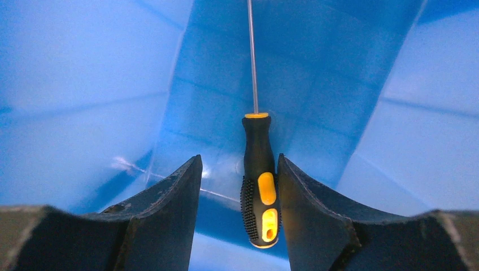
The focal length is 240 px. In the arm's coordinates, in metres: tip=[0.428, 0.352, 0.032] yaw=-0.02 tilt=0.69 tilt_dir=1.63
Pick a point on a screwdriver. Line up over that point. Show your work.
Screwdriver: pixel (259, 170)
Going straight down, the gripper lands at: (240, 156)
Error right in the image ≈ 0.012 m
Error up in the image ≈ -0.002 m
Image right, in the arm's axes = (cos(yaw), sin(yaw)) = (cos(-0.02), sin(-0.02)) = (1.000, -0.020)
Image up, in the arm's axes = (-sin(yaw), cos(yaw)) = (0.020, 1.000)
Move = error right · image right + error up · image up = 0.012 · (1.000, -0.020) + (-0.002) · (0.020, 1.000) = (0.012, -0.002) m
Goal = tip + move = (0.428, 0.352) + (0.012, -0.002) = (0.440, 0.350) m
Distance to move = √(0.012² + (-0.002)²) = 0.012 m
Lined up already (within 0.02 m)? 0.012 < 0.02, so yes
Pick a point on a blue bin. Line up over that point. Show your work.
Blue bin: pixel (85, 68)
Going straight down, the gripper lands at: (240, 156)
Error right in the image ≈ -0.044 m
Error up in the image ≈ 0.051 m
Image right, in the arm's axes = (cos(yaw), sin(yaw)) = (cos(-0.02), sin(-0.02)) = (1.000, -0.020)
Image up, in the arm's axes = (-sin(yaw), cos(yaw)) = (0.020, 1.000)
Move = error right · image right + error up · image up = -0.044 · (1.000, -0.020) + 0.051 · (0.020, 1.000) = (-0.043, 0.052) m
Goal = tip + move = (0.428, 0.352) + (-0.043, 0.052) = (0.385, 0.404) m
Distance to move = √((-0.043)² + 0.052²) = 0.067 m
Lined up already (within 0.02 m)? 0.067 ≥ 0.02, so no
